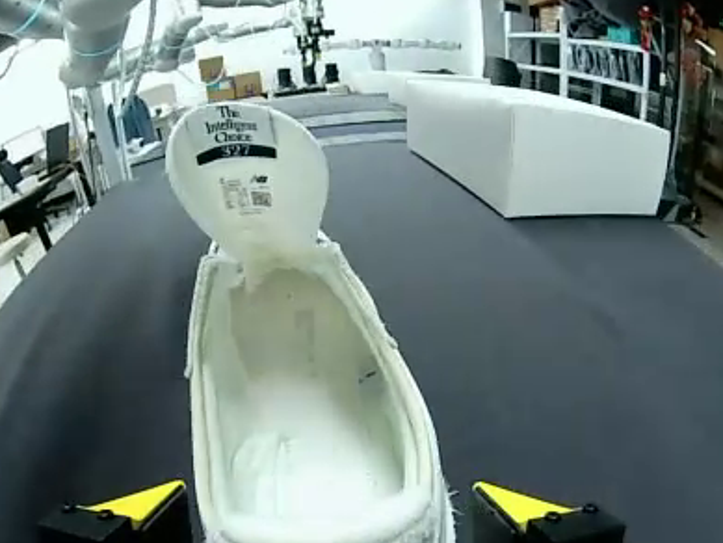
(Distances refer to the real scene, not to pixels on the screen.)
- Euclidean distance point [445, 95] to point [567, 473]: 52.3 centimeters
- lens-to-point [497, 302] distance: 30.3 centimeters
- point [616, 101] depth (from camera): 297.5 centimeters
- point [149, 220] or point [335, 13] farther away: point [335, 13]
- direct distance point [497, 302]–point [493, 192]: 21.3 centimeters
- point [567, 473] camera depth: 16.8 centimeters
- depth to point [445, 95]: 53.9 centimeters
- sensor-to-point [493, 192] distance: 46.6 centimeters
